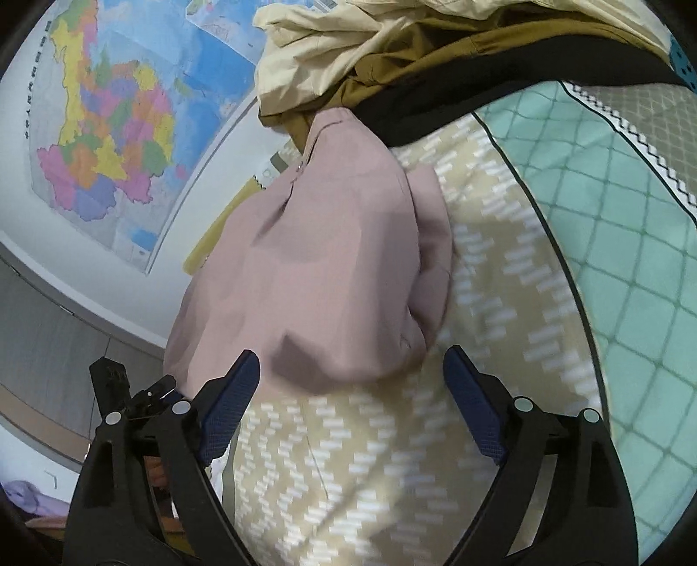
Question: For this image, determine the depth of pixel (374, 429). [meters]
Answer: 0.130

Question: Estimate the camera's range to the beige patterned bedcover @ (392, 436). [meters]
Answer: 0.120

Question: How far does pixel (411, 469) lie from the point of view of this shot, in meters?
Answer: 0.103

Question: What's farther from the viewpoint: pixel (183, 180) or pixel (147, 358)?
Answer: pixel (147, 358)

